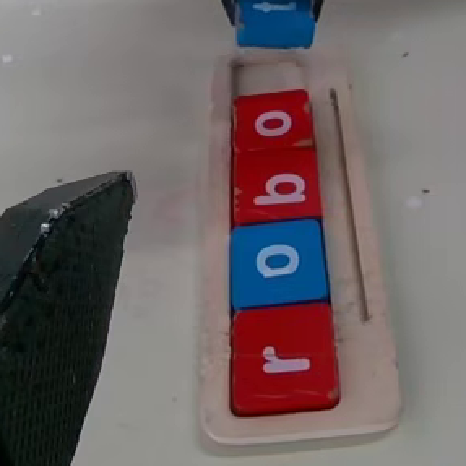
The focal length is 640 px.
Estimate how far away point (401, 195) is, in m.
0.235
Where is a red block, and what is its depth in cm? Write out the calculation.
Position in the image: (283, 346)
Opposite edges: (230, 364), (335, 354)
Size in pixels = sqrt((335 - 230)^2 + (364 - 354)^2) = 105 px
Actual size ≈ 3.1 cm
Depth = focal length * actual size / size in pixels = 640 * 3.1 / 105 = 18.9 cm
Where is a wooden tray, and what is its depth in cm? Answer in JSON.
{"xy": [369, 405], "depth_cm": 18.2}
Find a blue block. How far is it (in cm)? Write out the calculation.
Position in the image: (280, 267)
Opposite edges: (230, 269), (324, 259)
Size in pixels = sqrt((324 - 230)^2 + (269 - 259)^2) = 95 px
Actual size ≈ 3.1 cm
Depth = focal length * actual size / size in pixels = 640 * 3.1 / 95 = 20.9 cm
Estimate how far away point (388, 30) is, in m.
0.294
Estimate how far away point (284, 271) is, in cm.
20.7
